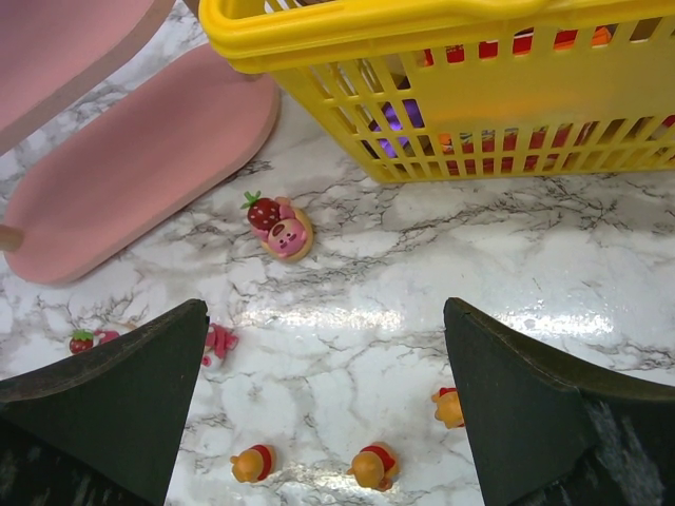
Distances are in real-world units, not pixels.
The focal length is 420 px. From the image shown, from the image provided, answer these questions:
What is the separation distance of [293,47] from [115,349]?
0.154 m

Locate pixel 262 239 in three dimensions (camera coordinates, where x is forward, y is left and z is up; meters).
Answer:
(0.407, 0.077, 0.015)

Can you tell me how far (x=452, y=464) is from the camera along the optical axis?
0.331 metres

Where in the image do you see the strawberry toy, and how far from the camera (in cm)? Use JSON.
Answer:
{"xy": [280, 227], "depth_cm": 38.8}

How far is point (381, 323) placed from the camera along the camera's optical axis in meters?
0.377

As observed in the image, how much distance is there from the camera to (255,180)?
0.458 m

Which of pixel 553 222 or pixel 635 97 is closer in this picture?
pixel 635 97

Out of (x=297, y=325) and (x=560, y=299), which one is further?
(x=297, y=325)

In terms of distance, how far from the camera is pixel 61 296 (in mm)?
498

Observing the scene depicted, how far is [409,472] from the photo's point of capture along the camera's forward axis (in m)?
0.339

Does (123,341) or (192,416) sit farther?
(192,416)

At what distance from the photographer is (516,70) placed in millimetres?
214

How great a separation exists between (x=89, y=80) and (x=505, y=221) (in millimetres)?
350

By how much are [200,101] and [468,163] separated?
0.314 metres

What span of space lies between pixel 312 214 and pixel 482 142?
185 mm

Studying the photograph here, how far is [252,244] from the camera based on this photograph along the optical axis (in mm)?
439

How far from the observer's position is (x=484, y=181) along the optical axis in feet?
1.254

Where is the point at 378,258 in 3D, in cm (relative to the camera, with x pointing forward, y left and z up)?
(39.4, -3.6, -0.3)
